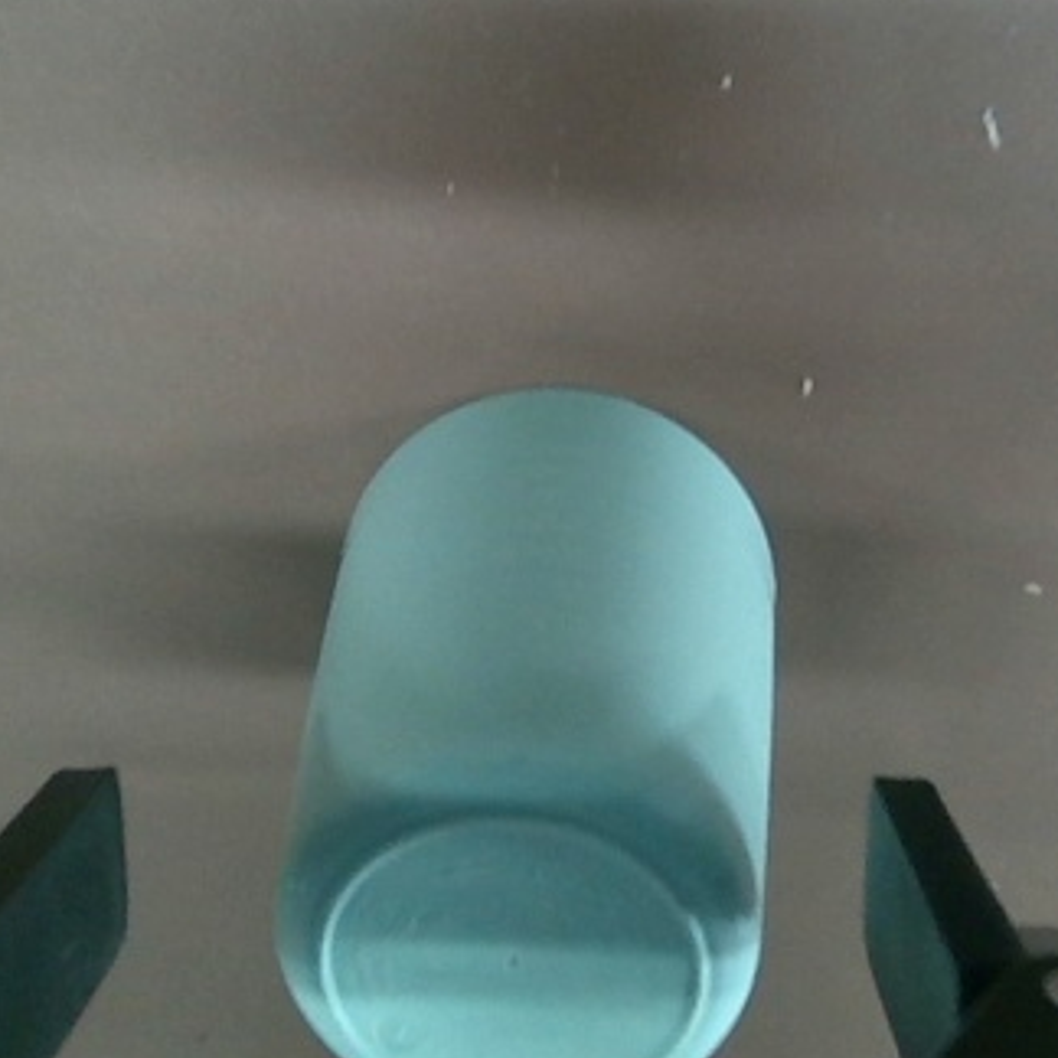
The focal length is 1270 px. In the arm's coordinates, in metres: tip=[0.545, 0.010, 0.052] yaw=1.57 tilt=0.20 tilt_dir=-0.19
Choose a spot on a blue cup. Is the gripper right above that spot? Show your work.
Blue cup: pixel (524, 883)
Spot straight below the gripper: (509, 807)
Offset right in the image ~ 0.004 m
Offset up in the image ~ 0.013 m (measured parallel to the ground, though from here the point appears below the landing spot)
Image right, in the arm's axes = (cos(yaw), sin(yaw)) = (cos(1.57), sin(1.57)) = (0.001, 1.000)
Image up, in the arm's axes = (-sin(yaw), cos(yaw)) = (-1.000, 0.001)
Move = offset right * image right + offset up * image up = 0.004 * (0.001, 1.000) + 0.013 * (-1.000, 0.001) = (-0.013, 0.004) m
New position = tip + move = (0.545, 0.010) + (-0.013, 0.004) = (0.532, 0.014) m
Distance to move = sqrt((-0.013)**2 + 0.004**2) = 0.014 m
Lined up (within 0.02 m)? 0.014 < 0.02, so yes
